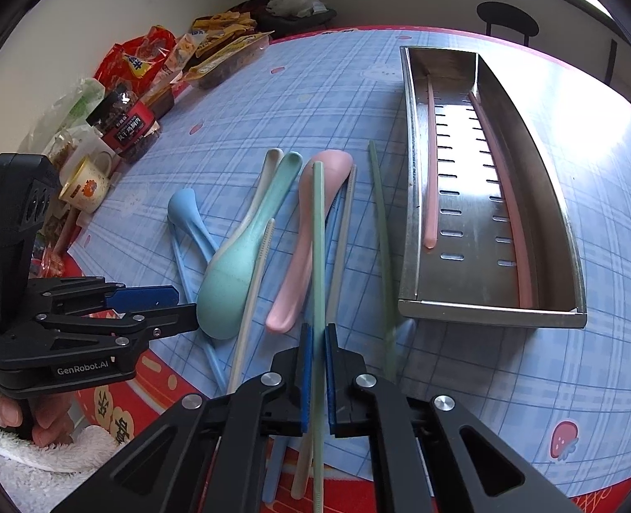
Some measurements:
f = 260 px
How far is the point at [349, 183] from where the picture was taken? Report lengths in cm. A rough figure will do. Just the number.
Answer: 18
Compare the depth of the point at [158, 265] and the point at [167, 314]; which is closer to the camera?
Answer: point at [167, 314]
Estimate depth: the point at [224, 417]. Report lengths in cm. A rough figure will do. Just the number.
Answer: 6
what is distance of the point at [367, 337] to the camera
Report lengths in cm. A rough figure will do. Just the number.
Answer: 13
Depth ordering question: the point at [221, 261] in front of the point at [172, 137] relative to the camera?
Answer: yes
